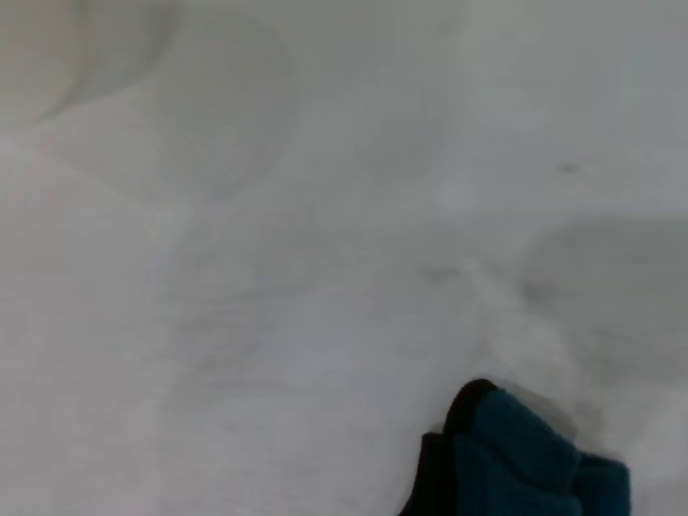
**How far is the spot at pixel [565, 412] from me, looking through this camera? Measure in inches.**
Approx. 9 inches.

**What is the distance between the camera and the spot at pixel [227, 86]? Measure in inches.**
Approx. 9 inches.

**What's the as-the-crow-flies distance from the spot at pixel [53, 275] to the spot at pixel [530, 244]? Measure in inches.**
Approx. 7 inches.

